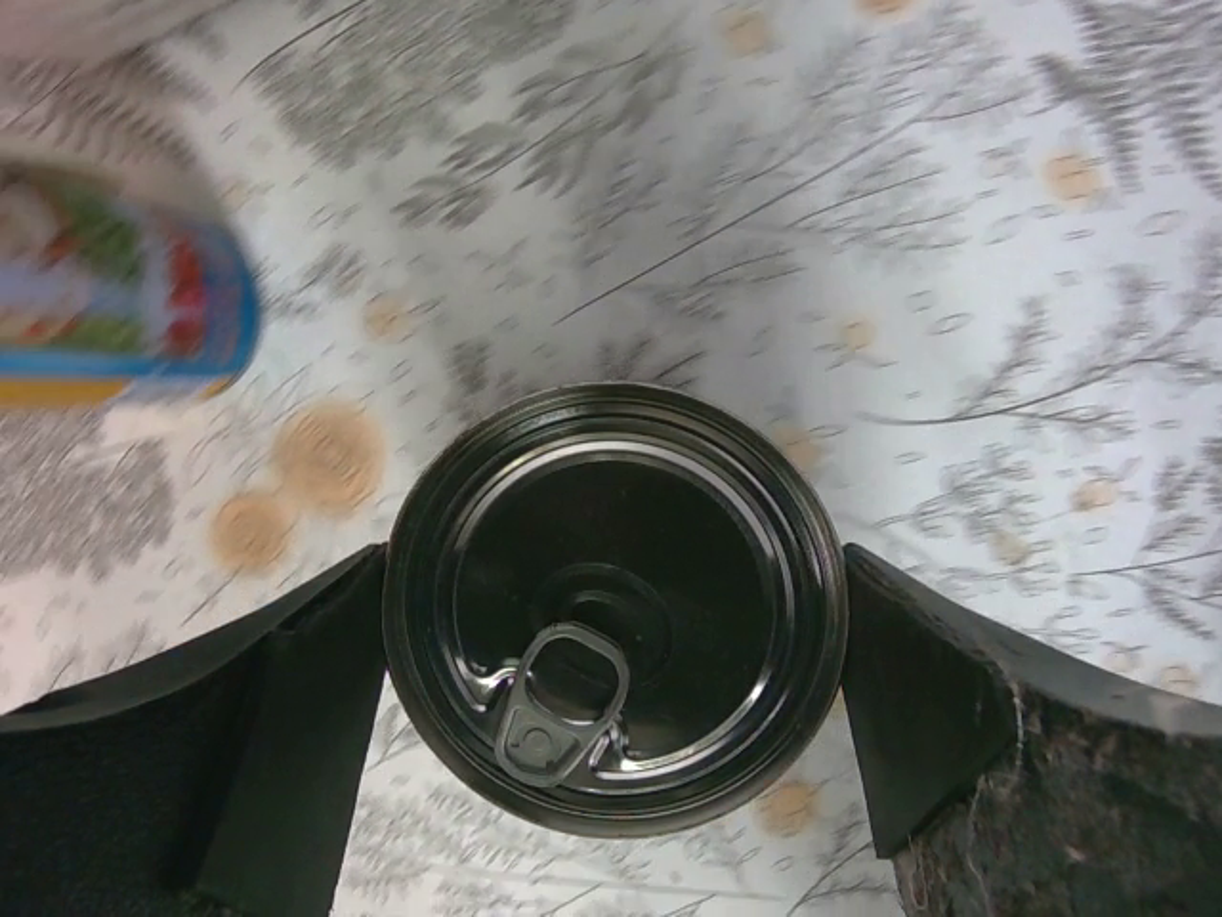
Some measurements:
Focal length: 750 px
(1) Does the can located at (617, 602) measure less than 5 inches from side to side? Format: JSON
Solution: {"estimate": true}
